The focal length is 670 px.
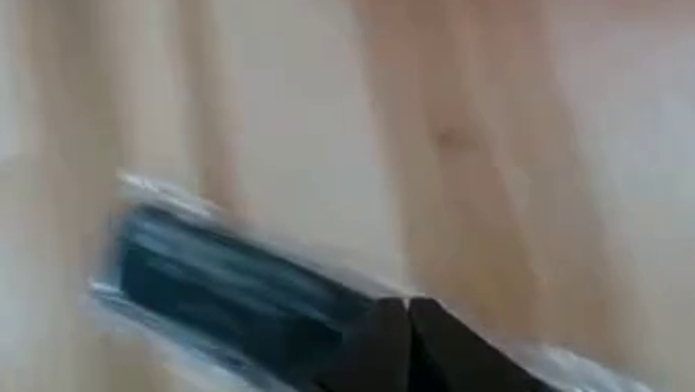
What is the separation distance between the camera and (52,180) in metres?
0.16

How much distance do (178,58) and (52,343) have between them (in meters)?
0.07

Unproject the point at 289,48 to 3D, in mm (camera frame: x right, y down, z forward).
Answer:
(-13, -33, 151)

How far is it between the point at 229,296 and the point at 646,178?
9.0cm

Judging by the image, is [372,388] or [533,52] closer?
[372,388]

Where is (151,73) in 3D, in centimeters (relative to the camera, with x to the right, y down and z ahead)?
(-4.6, -2.9, 15.8)

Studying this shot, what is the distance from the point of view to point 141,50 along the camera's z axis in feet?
0.52

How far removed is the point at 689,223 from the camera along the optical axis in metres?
0.13

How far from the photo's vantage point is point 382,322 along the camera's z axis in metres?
0.09

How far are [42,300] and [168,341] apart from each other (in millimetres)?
35

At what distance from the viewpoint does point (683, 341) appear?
12.7cm

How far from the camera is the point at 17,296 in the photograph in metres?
0.16

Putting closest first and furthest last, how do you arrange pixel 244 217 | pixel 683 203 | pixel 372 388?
pixel 372 388
pixel 683 203
pixel 244 217

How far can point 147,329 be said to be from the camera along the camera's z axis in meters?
0.15

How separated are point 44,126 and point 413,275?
0.10 meters

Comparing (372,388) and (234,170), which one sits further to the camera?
(234,170)

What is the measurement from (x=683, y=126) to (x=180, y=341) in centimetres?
11.4

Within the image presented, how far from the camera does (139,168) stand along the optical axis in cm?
15.7

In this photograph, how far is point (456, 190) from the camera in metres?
0.14

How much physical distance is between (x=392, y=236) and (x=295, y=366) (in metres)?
0.04

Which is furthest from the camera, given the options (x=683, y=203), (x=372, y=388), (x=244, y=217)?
(x=244, y=217)

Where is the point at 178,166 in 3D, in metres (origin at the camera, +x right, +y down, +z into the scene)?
(-0.039, -0.007, 0.155)
